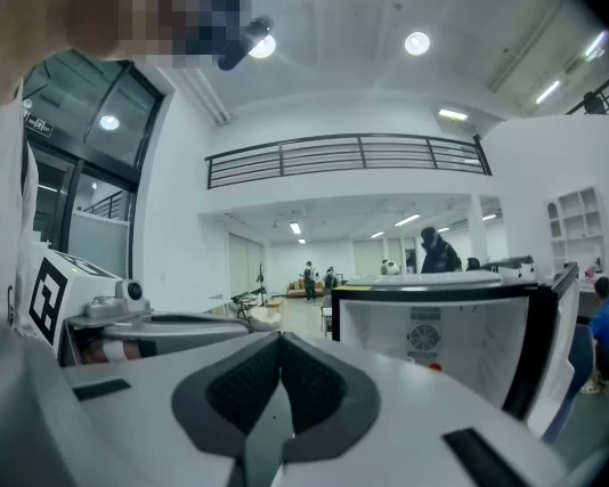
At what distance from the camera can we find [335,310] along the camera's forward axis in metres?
0.38

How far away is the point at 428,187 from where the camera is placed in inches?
107.82

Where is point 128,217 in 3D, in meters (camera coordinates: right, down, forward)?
(-2.466, -0.395, 1.692)

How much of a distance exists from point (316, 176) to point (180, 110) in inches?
112.86

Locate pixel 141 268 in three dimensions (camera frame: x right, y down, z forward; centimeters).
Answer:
(-207.4, 31.8, 163.3)

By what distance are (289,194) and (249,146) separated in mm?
1542

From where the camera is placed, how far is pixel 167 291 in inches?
79.13

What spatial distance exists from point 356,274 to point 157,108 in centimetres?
731.4

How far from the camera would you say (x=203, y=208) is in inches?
113.90

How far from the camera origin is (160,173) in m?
1.96

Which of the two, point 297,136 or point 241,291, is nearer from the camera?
point 297,136

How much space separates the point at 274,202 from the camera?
2835mm

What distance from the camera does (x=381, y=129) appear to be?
10.192 ft

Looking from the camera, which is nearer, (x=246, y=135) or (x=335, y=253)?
(x=246, y=135)

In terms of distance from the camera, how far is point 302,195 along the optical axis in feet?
9.25

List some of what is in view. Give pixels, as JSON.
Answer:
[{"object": "fridge", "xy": [440, 330]}]

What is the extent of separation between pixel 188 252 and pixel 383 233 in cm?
611.0

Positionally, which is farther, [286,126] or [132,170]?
[286,126]
